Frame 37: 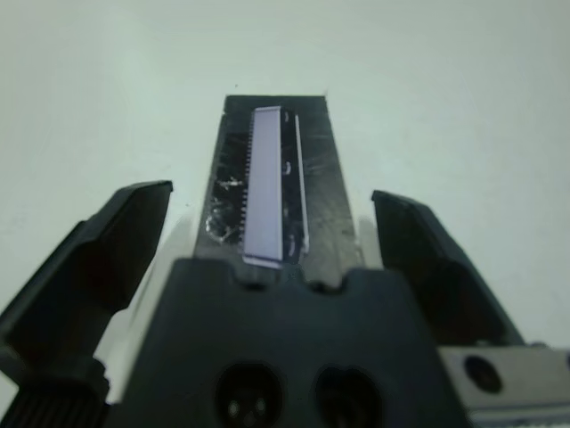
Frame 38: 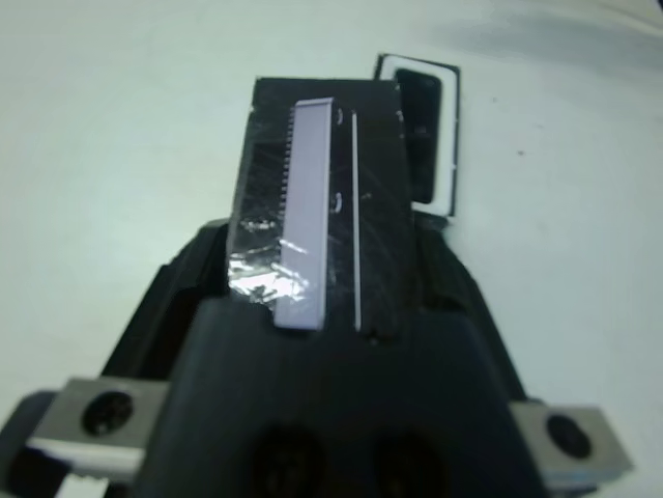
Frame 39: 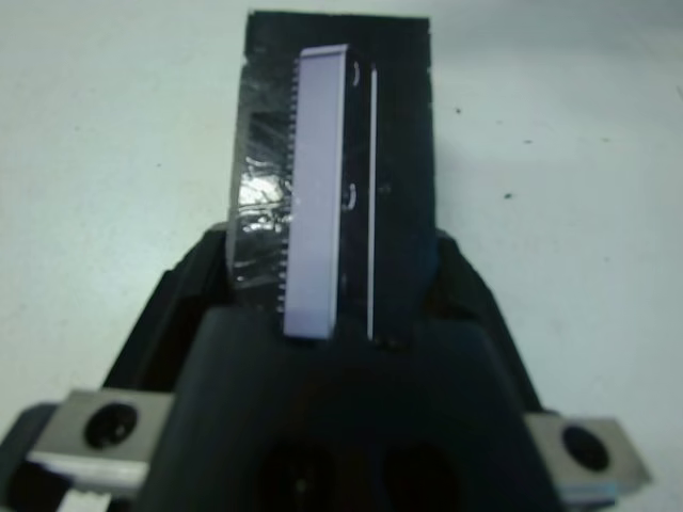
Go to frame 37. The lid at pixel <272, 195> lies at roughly 97mm from the camera.
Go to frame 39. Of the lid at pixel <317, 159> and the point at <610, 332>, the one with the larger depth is the point at <610, 332>.
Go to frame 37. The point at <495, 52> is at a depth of 229mm.
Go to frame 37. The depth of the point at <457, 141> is 157mm.
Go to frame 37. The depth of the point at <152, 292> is 103mm.
